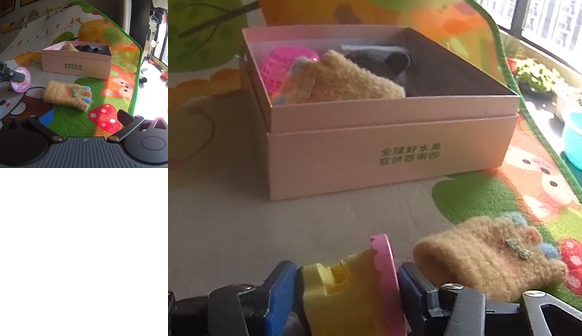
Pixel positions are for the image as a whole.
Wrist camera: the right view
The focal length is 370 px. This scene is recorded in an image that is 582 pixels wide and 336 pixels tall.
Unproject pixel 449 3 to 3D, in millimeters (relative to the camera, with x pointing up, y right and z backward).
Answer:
(247, 116, -518)

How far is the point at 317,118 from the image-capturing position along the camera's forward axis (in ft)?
0.729

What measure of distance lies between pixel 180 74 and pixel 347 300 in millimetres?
393

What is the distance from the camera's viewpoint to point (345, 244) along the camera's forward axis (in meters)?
0.223

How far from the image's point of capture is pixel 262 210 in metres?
0.236

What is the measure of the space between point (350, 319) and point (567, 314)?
0.074m

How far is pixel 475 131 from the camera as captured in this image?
27.9 cm

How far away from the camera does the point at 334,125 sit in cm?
23.0

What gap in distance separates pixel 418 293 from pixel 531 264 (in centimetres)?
13.1

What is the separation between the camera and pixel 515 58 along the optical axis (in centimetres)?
235.1

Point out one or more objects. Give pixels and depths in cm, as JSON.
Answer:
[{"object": "pink scalloped disc", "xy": [391, 304], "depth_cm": 12.1}, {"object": "grey plush", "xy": [384, 60], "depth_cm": 30.5}, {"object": "fuzzy tan mitten", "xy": [488, 259], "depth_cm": 19.9}, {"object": "pink box", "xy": [384, 154], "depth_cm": 25.6}]

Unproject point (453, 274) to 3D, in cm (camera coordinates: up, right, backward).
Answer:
(-5.5, 4.1, -18.7)

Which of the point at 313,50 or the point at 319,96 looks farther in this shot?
the point at 313,50

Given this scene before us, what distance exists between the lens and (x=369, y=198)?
261 mm

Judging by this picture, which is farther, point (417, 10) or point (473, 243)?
point (417, 10)

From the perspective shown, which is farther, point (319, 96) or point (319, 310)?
point (319, 96)

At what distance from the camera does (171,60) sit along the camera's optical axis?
1.350ft

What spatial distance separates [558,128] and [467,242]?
1.829m
